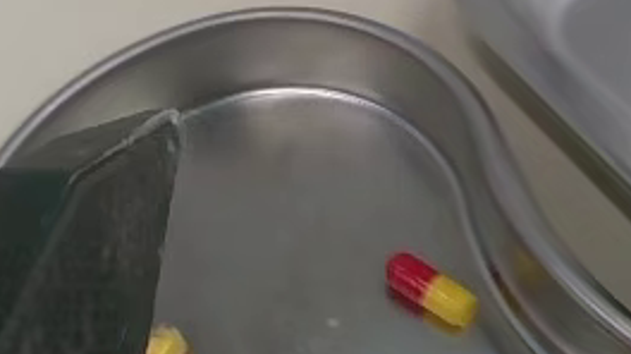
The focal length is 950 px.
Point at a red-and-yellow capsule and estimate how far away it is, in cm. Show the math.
Pixel: (414, 278)
Edge pixels: (387, 267), (474, 313)
Size in the image = √((474 - 387)² + (313 - 267)²) = 98 px
Real size ≈ 1.8 cm
Distance = focal length · real size / size in the image = 950 · 1.8 / 98 = 17.4 cm
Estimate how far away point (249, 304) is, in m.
0.18
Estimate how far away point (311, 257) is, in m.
0.18
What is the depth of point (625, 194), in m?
0.18
